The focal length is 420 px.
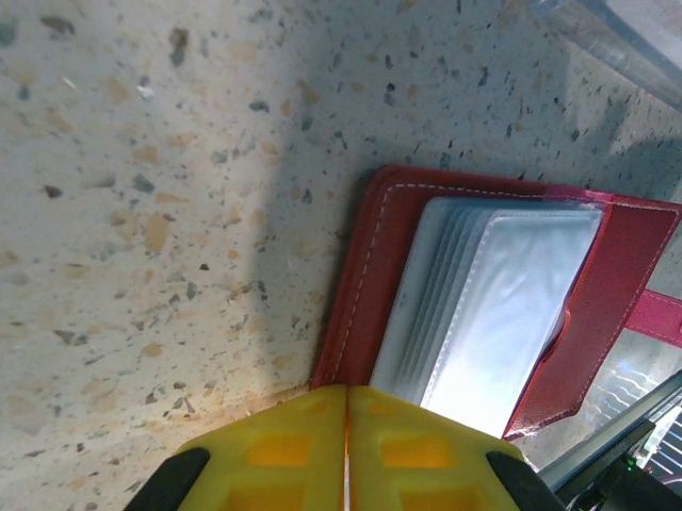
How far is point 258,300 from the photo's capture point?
74mm

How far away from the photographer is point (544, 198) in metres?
0.11

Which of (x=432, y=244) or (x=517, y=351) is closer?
(x=432, y=244)

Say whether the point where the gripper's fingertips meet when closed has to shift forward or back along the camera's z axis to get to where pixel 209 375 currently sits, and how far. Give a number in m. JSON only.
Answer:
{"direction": "back", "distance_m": 0.019}

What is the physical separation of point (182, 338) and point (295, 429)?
0.02 meters

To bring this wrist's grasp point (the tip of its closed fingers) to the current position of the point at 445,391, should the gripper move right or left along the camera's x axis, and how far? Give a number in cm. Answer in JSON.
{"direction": "right", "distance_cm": 2.4}

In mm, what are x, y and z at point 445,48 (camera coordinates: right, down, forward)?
(19, -37, 74)

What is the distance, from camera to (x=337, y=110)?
0.07m

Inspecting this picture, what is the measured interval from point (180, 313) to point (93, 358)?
1.3 cm

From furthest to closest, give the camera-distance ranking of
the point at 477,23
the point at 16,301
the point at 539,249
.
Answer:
1. the point at 539,249
2. the point at 477,23
3. the point at 16,301

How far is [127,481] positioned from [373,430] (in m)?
0.04

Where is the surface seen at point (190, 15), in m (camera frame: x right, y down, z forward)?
(-0.018, -0.029, 0.050)

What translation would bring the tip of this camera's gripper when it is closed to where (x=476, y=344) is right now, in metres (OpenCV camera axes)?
(0.031, -0.013, 0.006)

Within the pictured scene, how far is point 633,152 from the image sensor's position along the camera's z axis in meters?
0.14

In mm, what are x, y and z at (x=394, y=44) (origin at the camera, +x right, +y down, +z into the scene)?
(9, -35, 68)

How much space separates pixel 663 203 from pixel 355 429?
5.82 inches

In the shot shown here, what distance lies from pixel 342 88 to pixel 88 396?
62 mm

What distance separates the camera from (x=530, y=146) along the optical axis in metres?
0.10

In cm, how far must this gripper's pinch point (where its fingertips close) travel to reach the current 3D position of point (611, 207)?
10.6

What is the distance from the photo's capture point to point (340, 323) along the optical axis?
0.08 m

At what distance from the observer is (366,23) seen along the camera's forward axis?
0.207 ft

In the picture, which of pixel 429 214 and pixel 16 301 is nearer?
pixel 16 301

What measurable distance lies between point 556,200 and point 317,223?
0.07 metres

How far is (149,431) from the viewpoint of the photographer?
7.2 centimetres

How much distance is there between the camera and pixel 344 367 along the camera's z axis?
0.288 feet

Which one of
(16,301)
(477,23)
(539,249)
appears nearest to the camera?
(16,301)
